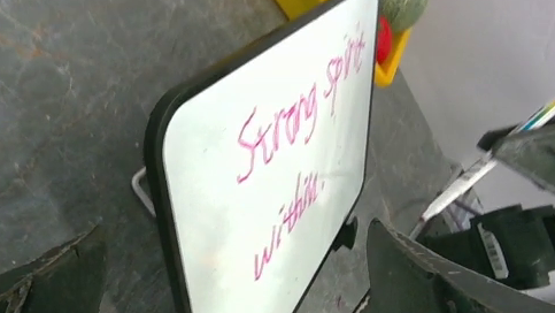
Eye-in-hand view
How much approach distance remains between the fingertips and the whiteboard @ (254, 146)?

Roughly 7.0 centimetres.

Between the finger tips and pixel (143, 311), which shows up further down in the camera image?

In the camera image, pixel (143, 311) appears further down.

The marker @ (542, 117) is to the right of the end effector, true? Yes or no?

yes

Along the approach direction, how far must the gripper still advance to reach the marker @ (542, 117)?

Something like 14.3 centimetres.

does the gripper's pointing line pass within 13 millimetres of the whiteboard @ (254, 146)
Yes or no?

no

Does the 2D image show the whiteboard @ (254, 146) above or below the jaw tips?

In the 2D image, the whiteboard @ (254, 146) is above the jaw tips.

